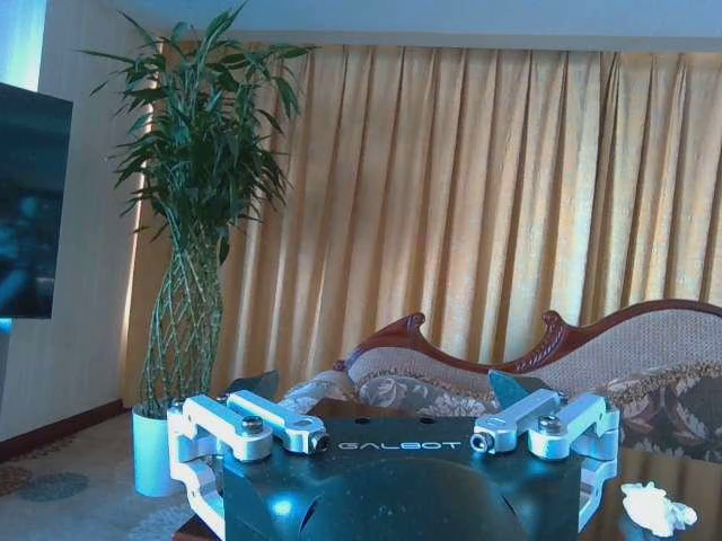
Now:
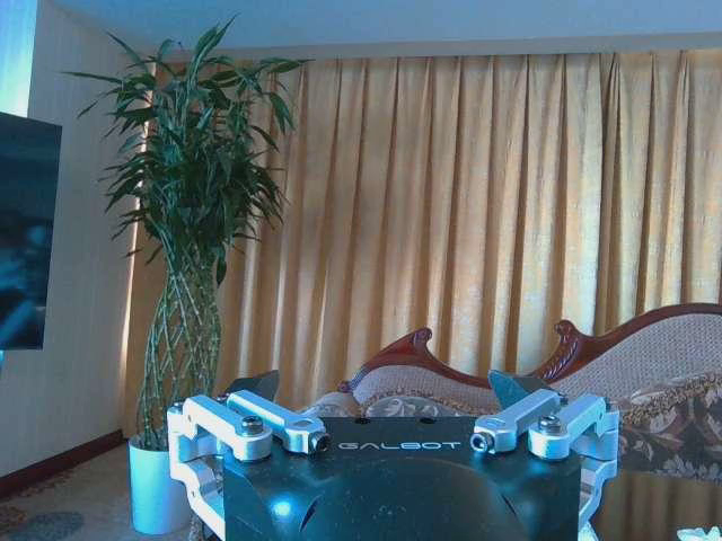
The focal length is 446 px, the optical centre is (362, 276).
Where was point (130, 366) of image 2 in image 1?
[131, 339]
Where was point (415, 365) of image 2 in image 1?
[408, 348]
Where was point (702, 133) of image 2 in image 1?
[694, 135]
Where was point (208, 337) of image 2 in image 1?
[210, 313]
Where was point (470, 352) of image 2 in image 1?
[461, 337]
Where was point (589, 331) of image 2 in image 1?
[575, 322]
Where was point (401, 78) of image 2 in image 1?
[405, 68]
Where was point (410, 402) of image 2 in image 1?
[401, 382]
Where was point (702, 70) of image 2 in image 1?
[699, 73]
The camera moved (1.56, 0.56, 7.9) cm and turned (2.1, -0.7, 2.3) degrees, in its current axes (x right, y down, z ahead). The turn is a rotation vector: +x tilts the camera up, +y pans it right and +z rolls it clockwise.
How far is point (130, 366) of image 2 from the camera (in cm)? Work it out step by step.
Same point in image 1: (131, 339)
Lens distortion: small
Without the rotation = (131, 339) rotated by (-2.1, 0.7, -2.3) degrees = (139, 364)
Parallax in x = 139 - 130 = 9 px, too small to triangulate
Depth ≈ 267.5 cm
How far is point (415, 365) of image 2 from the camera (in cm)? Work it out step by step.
Same point in image 1: (408, 348)
Lens distortion: small
Without the rotation = (408, 348) rotated by (-2.1, 0.7, -2.3) degrees = (417, 363)
Parallax in x = 417 - 415 = 2 px, too small to triangulate
Depth ≈ 183.8 cm
